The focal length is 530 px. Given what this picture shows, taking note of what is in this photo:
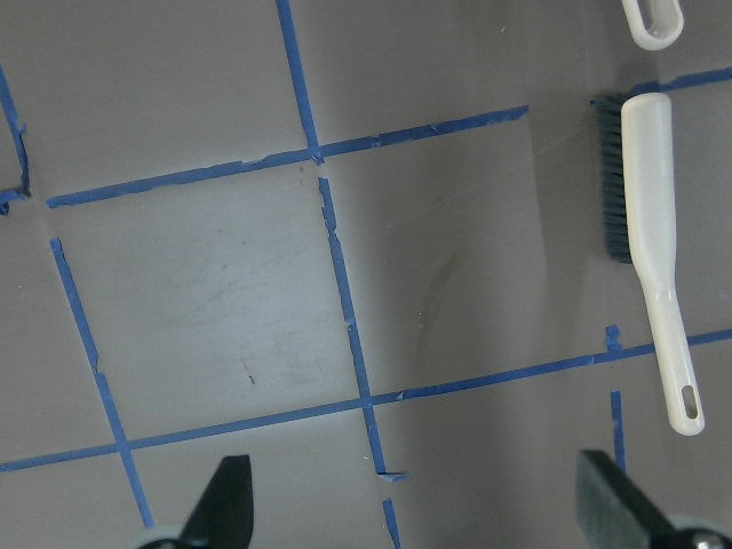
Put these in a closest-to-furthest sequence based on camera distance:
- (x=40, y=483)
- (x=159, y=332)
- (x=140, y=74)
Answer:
(x=140, y=74)
(x=159, y=332)
(x=40, y=483)

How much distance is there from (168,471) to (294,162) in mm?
332

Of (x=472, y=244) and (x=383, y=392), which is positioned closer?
(x=472, y=244)

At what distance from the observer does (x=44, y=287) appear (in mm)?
477

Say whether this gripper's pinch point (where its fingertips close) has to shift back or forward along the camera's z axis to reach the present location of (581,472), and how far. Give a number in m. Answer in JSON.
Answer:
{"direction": "back", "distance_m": 0.019}

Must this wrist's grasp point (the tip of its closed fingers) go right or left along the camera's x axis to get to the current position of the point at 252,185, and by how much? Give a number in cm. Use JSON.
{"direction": "left", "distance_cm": 11.5}

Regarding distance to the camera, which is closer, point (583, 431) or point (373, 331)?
point (373, 331)

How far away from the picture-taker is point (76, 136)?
0.445 m

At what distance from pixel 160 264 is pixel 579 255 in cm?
38.0

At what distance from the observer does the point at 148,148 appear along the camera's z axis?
450 millimetres

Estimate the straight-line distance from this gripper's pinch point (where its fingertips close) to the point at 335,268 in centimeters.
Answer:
33.0

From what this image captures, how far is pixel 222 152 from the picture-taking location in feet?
1.486

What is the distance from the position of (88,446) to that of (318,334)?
10.06 inches

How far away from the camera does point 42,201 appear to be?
458 millimetres

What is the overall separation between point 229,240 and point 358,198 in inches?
4.78

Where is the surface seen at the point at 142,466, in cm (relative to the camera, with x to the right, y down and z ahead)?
(-22.8, 19.2, 52.6)

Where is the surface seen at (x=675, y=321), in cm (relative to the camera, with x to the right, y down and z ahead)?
(25.6, 4.1, 44.5)

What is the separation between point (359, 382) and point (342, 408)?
3.2 cm

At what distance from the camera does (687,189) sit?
1.548 ft

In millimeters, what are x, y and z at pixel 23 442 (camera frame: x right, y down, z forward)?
(-340, 165, 515)

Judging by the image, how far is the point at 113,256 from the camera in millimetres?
472

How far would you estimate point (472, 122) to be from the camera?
1.484 feet

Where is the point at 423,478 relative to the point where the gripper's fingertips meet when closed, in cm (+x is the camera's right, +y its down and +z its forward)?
(4.2, 15.1, 37.9)

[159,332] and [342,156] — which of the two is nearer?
[342,156]

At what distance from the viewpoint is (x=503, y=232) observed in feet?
1.566

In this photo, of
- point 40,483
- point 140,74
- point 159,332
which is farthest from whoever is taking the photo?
point 40,483

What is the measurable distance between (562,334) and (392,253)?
0.181m
